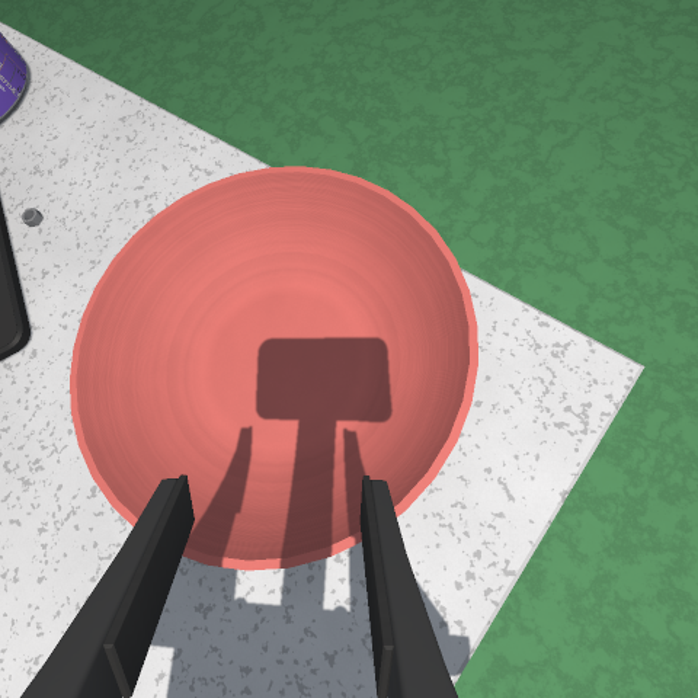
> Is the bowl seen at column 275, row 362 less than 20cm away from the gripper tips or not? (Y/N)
Y
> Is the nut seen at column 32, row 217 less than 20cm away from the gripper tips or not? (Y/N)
N
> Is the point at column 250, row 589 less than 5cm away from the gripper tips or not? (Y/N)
N
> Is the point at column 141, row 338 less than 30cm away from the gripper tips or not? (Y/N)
Y
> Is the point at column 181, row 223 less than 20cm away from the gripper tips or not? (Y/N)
Y
